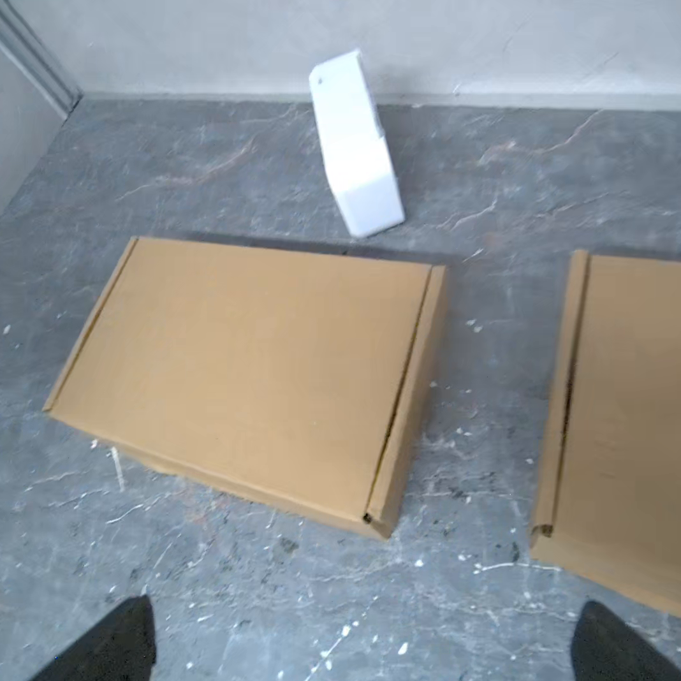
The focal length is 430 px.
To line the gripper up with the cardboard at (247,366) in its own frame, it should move 8cm left and 4cm down.
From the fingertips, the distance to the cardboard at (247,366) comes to 23cm.
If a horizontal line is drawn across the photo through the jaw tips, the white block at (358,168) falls above it.
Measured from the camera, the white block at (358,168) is 31cm away.
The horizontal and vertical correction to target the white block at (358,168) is 0cm right and 7cm up.
